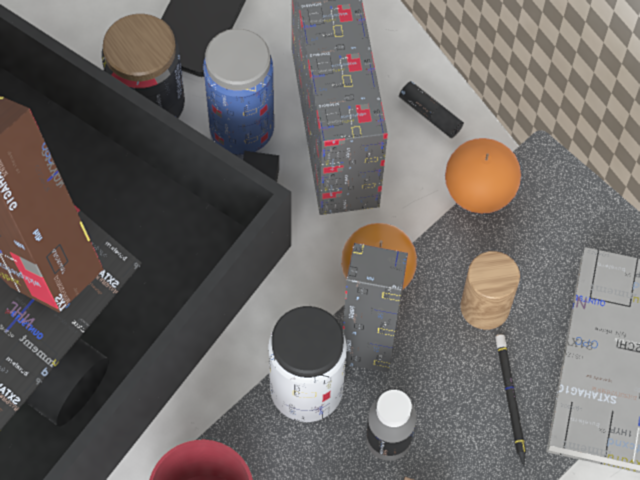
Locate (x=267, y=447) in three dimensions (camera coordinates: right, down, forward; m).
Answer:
(-0.049, 0.192, 1.536)

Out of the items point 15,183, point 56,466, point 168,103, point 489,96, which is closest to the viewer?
point 15,183

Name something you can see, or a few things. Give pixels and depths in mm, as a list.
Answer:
- jar (239, 91): 1551 mm
- cylinder (489, 290): 1520 mm

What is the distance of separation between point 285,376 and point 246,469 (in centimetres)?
8.8

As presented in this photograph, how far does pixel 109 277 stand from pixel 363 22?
0.342 meters

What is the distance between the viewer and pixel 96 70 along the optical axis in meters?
1.565

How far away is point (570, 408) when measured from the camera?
1.533 m

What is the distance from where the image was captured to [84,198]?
64.51 inches

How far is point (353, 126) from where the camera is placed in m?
1.505

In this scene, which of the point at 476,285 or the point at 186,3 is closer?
the point at 476,285

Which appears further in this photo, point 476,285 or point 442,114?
point 442,114

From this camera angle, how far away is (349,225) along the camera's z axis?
64.33 inches

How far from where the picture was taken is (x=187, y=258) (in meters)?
1.613

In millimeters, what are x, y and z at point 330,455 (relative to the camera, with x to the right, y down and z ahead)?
(10, 199, 1534)

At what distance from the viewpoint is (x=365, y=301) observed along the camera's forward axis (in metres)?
1.423

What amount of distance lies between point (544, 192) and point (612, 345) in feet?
0.590

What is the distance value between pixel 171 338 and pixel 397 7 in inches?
19.14

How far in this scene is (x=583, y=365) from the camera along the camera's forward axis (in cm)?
155.1
